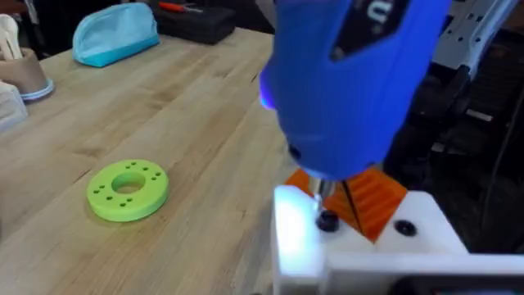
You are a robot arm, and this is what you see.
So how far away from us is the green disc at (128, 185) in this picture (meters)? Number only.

0.366

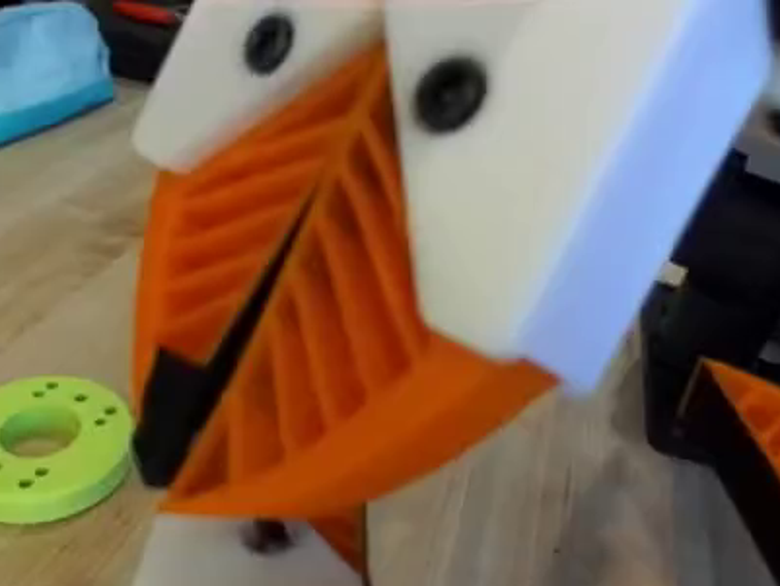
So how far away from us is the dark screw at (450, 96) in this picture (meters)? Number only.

0.100

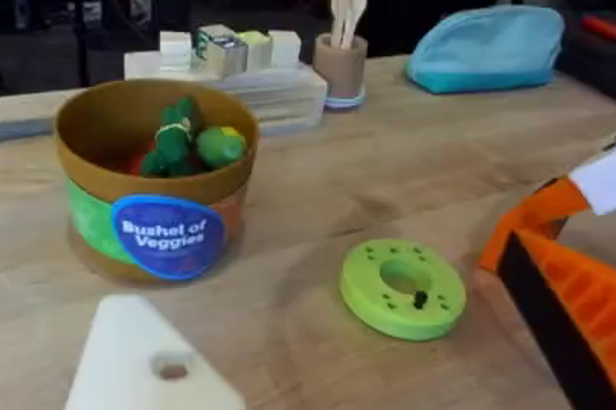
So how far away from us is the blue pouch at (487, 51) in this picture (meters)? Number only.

0.705

